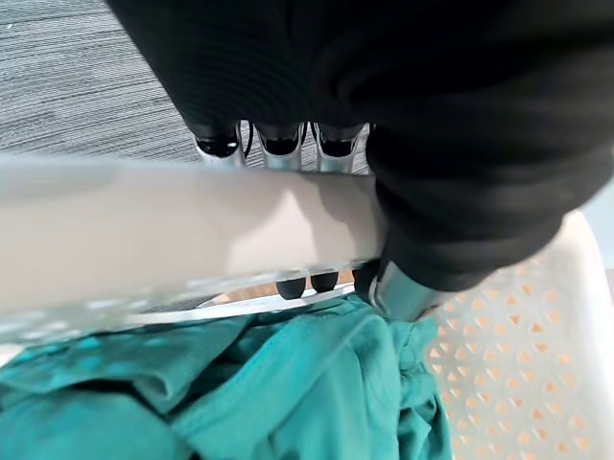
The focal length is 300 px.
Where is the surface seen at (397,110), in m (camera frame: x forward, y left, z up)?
(0.046, -0.013, 0.021)

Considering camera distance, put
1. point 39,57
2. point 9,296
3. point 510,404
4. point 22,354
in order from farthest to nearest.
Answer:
1. point 39,57
2. point 510,404
3. point 22,354
4. point 9,296

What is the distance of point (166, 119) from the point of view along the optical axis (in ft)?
2.15

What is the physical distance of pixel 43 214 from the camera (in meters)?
0.06

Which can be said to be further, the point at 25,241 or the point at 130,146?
the point at 130,146

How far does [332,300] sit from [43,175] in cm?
12.5

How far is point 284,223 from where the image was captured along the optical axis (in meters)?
0.09

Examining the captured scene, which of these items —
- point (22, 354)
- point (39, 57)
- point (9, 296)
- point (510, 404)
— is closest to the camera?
point (9, 296)

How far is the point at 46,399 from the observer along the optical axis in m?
0.09

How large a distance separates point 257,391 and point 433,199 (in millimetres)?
104

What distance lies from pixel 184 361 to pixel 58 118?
69.1cm

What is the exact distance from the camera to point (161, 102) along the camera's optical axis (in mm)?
651

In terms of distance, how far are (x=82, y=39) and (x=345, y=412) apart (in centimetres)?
81.4

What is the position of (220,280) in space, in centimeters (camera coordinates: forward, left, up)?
(8.2, 2.6, -0.9)

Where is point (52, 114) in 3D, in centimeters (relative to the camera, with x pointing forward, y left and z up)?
(56.2, 49.1, 25.2)

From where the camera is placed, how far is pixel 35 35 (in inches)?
21.66

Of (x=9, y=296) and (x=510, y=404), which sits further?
(x=510, y=404)

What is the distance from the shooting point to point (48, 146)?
0.56 metres

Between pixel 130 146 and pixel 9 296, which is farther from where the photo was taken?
pixel 130 146

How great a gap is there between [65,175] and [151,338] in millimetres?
70

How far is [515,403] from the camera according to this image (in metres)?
0.15

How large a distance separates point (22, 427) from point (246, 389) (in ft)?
0.21

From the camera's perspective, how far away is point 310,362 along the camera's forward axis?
0.13 meters
